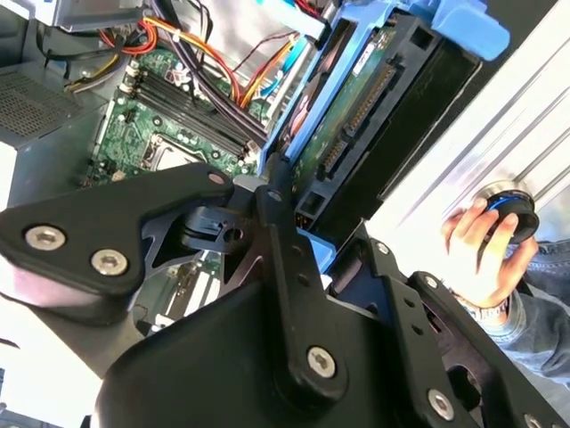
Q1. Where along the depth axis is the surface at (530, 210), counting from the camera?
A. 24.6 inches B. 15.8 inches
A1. B. 15.8 inches

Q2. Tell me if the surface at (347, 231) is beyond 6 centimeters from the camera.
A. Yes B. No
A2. A. Yes

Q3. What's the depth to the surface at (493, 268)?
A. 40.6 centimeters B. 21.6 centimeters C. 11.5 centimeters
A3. A. 40.6 centimeters

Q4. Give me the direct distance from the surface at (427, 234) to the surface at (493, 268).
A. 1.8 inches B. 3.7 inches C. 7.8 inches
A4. B. 3.7 inches

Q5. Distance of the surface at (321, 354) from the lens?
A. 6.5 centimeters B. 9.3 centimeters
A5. A. 6.5 centimeters

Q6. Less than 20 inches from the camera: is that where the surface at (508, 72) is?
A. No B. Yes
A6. B. Yes

